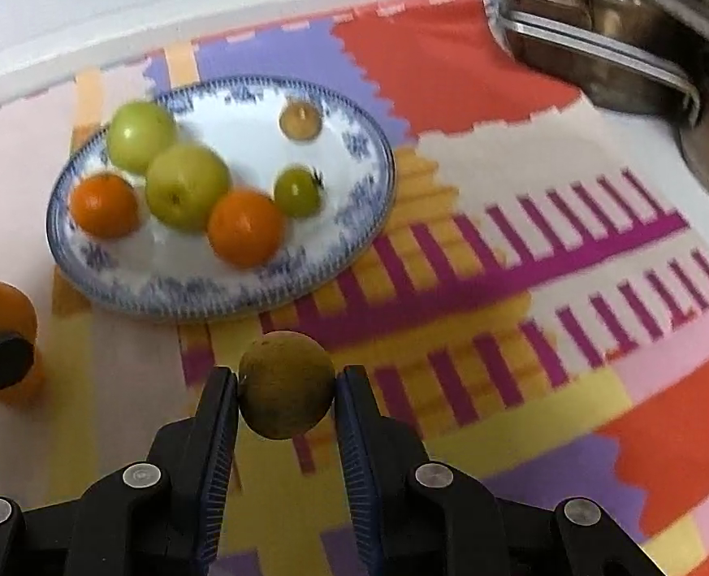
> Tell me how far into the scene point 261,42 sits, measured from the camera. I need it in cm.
Depth: 40.1 centimeters.
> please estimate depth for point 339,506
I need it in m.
Maybe 0.187 meters.
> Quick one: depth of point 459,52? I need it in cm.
Point 459,52 sits about 40.3 centimeters away.
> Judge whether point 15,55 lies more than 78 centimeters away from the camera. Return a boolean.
false
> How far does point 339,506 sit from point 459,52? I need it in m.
Somewhere around 0.377 meters.
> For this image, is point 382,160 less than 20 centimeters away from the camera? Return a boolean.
false
